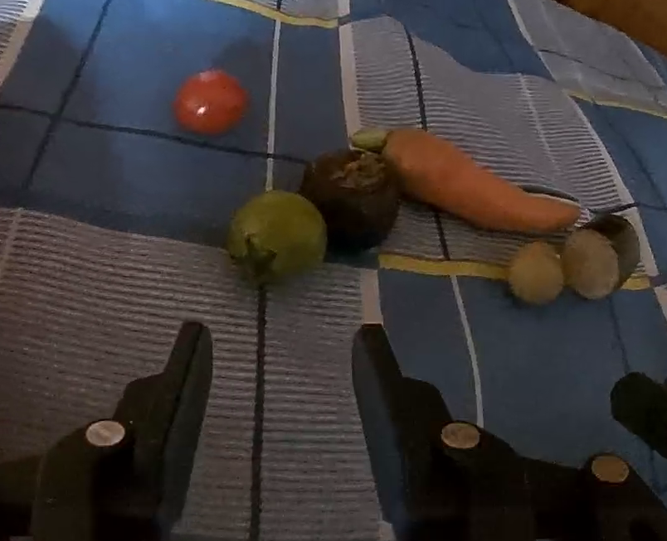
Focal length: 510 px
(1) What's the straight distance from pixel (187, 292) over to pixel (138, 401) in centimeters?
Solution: 8 cm
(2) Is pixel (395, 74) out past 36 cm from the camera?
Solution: No
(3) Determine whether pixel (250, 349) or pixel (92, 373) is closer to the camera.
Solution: Pixel (92, 373)
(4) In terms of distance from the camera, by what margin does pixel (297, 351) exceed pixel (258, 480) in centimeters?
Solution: 3 cm
